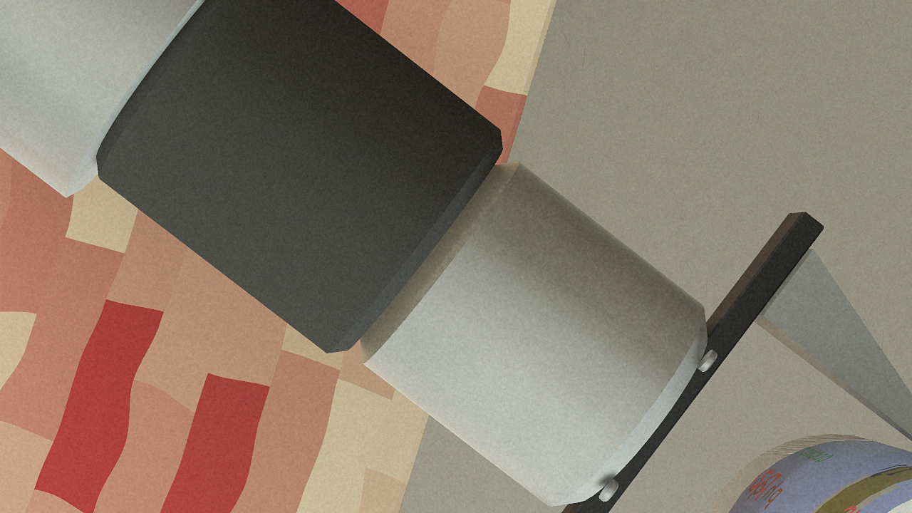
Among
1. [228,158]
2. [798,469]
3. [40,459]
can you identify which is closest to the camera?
[228,158]

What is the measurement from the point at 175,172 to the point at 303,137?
0.027 metres

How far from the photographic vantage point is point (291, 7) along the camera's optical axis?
1.384 ft

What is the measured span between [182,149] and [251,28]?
0.028 meters

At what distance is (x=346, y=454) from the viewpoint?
78.4 cm

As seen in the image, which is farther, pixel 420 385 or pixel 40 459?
pixel 40 459

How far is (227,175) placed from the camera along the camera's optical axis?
16.34 inches

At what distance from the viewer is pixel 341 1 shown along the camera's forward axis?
2.613 feet

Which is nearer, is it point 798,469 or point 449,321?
point 449,321

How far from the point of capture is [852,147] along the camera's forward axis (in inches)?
68.15

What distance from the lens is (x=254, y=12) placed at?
1.367 ft

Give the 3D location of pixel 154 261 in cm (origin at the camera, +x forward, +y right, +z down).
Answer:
(78.9, -11.5, 0.2)

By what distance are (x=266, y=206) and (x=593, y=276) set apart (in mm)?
69

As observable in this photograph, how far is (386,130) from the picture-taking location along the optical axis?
417 mm

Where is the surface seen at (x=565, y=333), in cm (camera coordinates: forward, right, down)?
(42.1, 2.2, 1.6)

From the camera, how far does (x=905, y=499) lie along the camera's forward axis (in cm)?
38.2

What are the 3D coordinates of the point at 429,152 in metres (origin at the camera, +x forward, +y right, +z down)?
(0.419, -0.005, -0.021)

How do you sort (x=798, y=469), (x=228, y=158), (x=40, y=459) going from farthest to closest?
(x=40, y=459) > (x=798, y=469) > (x=228, y=158)

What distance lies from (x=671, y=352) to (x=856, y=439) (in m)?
0.071

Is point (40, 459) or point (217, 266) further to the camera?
point (40, 459)

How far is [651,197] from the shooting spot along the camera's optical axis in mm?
1727

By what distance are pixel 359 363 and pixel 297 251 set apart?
370 millimetres

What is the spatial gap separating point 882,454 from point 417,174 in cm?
11.6
